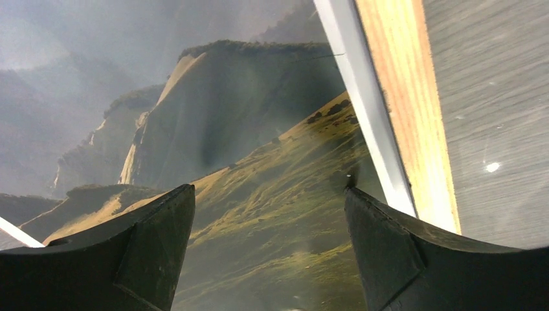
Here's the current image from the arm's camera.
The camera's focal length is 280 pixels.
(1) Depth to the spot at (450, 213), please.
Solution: 5.4 inches
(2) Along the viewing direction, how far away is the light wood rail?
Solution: 3.9 inches
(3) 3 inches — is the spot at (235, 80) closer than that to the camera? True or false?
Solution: false
